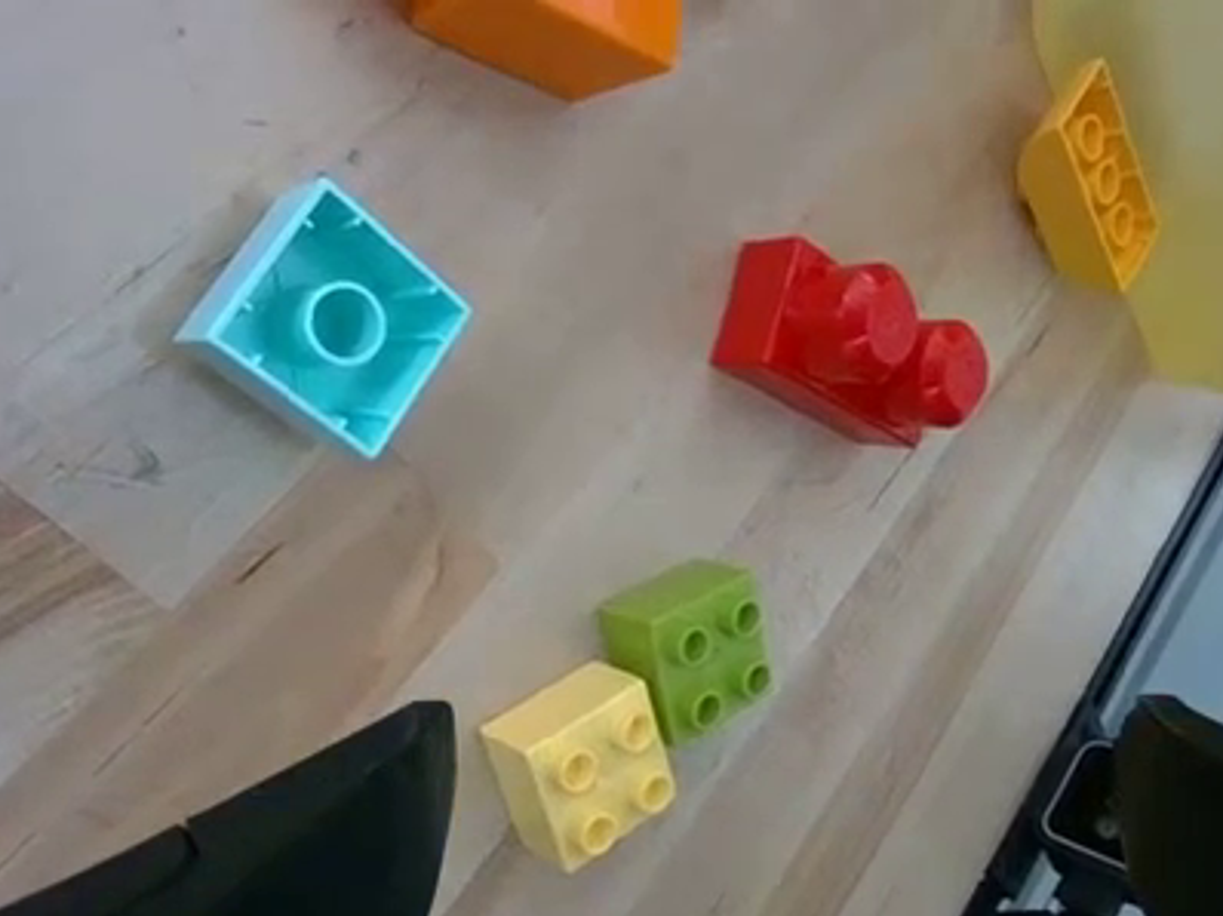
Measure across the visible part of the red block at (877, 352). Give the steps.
Physical size ≈ 6.7 cm
Opposite edges: (727, 306), (983, 385)
Apparent size = √((983 - 727)² + (385 - 306)²) = 268 px
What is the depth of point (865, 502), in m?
0.284
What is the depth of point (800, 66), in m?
0.242
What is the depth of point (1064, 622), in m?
0.371
